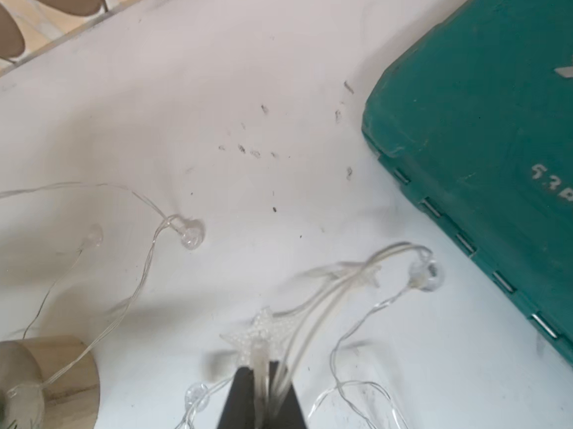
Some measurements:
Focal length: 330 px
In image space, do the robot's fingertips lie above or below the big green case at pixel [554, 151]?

below

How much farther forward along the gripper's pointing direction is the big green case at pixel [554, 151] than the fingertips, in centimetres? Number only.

9.5

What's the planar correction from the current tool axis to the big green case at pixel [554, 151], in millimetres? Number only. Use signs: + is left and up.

-148, 33

